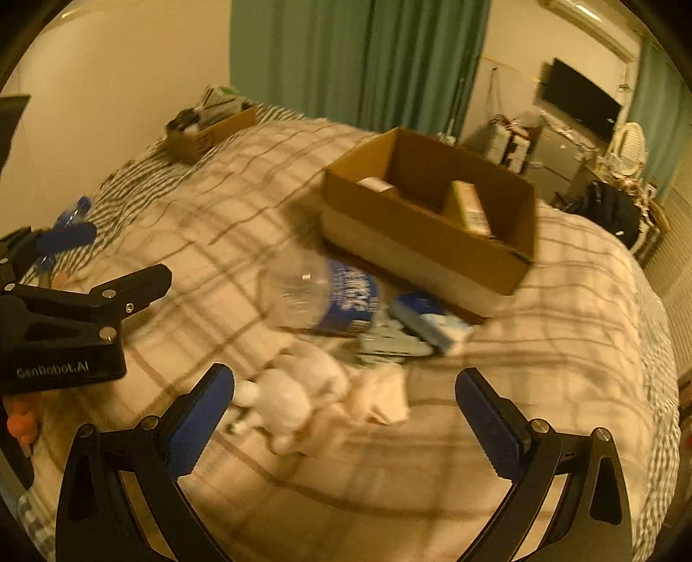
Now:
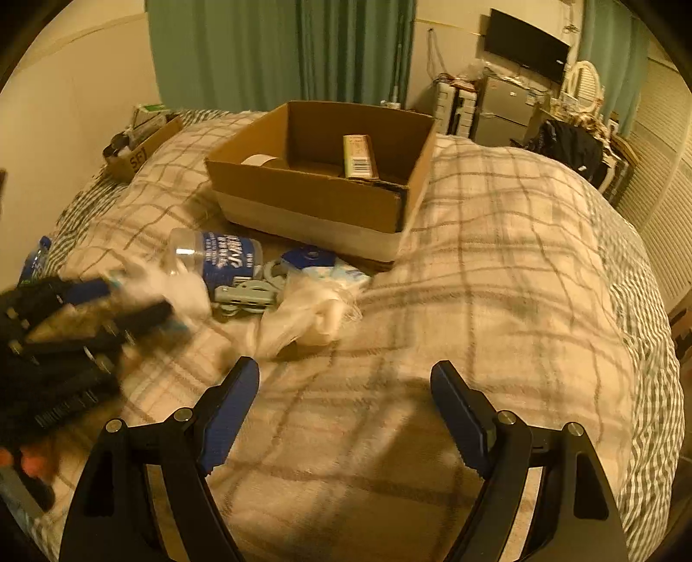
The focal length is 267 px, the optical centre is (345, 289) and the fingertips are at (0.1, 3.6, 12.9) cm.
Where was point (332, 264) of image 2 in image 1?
[443, 313]
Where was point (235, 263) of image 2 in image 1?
[359, 306]
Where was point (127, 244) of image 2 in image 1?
[213, 240]
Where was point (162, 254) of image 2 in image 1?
[259, 263]
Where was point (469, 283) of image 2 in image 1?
[562, 352]
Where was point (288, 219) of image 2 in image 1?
[408, 259]
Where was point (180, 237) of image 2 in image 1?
[301, 260]
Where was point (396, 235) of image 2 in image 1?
[506, 297]
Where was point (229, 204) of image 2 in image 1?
[334, 222]
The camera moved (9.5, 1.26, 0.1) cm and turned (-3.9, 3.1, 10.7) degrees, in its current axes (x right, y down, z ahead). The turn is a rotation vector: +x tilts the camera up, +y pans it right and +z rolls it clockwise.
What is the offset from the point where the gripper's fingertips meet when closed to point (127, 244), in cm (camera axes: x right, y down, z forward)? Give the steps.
Match in image 1: (213, 240)
Lens distortion: too large to triangulate
Depth ≈ 21.6 cm
Right of the camera ≈ -23.8 cm
Down from the camera ≈ -4.9 cm
Offset = (right, down, depth) − fingertips = (-23.8, -4.9, 21.6) − (0.1, 3.6, 12.9) = (-23.9, -8.5, 8.7) cm
Would closing now pinch that exact spot? no
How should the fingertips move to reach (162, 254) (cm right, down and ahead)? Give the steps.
Match in image 1: (259, 263)
Lens distortion: too large to triangulate
Depth ≈ 22.7 cm
Right of the camera ≈ -19.0 cm
Down from the camera ≈ -3.7 cm
Offset = (right, down, depth) − fingertips = (-19.0, -3.7, 22.7) − (0.1, 3.6, 12.9) = (-19.1, -7.3, 9.8) cm
Would closing now pinch that exact spot? no
